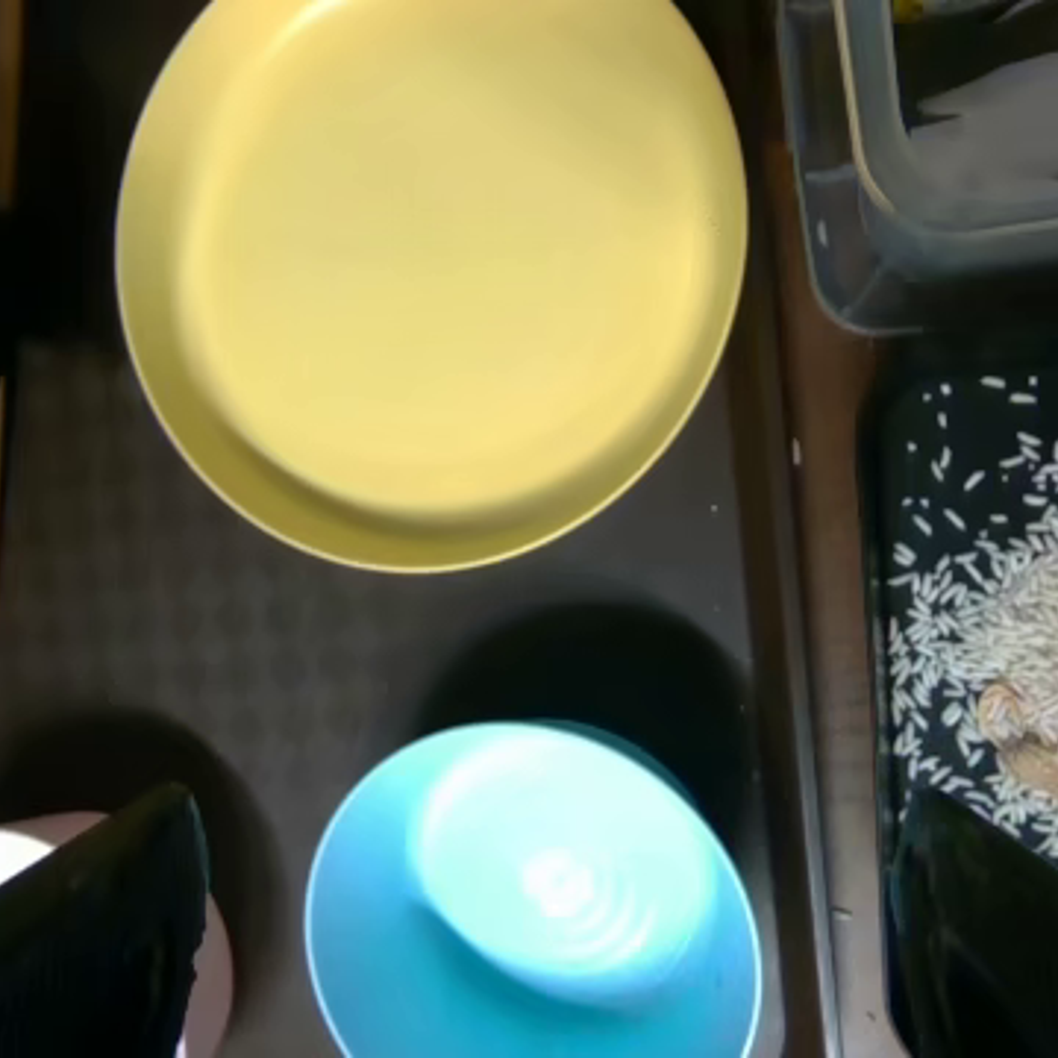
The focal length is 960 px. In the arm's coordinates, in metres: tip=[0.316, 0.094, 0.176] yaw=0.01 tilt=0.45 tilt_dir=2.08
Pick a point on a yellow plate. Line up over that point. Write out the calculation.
Yellow plate: at (433, 221)
Going straight down, the gripper lands at: (688, 626)
Error right in the image ≈ -0.075 m
Error up in the image ≈ 0.118 m
Image right, in the arm's axes = (cos(yaw), sin(yaw)) = (cos(0.01), sin(0.01)) = (1.000, 0.010)
Image up, in the arm's axes = (-sin(yaw), cos(yaw)) = (-0.010, 1.000)
Move = error right · image right + error up · image up = -0.075 · (1.000, 0.010) + 0.118 · (-0.010, 1.000) = (-0.076, 0.117) m
New position = tip + move = (0.316, 0.094) + (-0.076, 0.117) = (0.240, 0.211) m
Length of the move = √((-0.076)² + 0.117²) = 0.140 m
Lined up before moving (within 0.02 m)? 0.140 ≥ 0.02, so no
